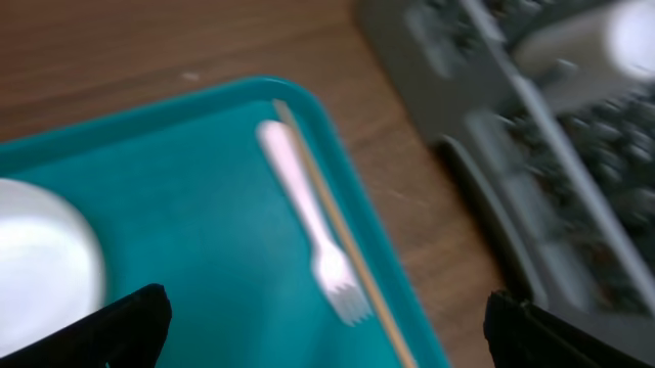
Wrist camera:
Question: Would moving the gripper 20 centimeters in its pointing direction leave it still before the teal tray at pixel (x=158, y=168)? Write 1 for yes and 0 for no.
Answer: 0

Question: State whether the teal tray appears left or right of the gripper.
Answer: Pretty sure it's left.

